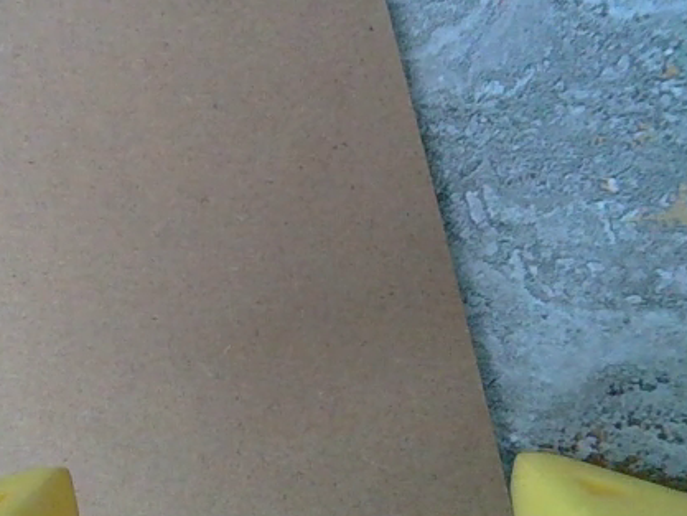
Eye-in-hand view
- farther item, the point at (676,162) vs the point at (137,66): the point at (137,66)
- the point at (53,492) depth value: 0.084 metres
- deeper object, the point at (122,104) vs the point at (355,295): the point at (122,104)
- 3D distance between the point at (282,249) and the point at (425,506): 0.049 metres
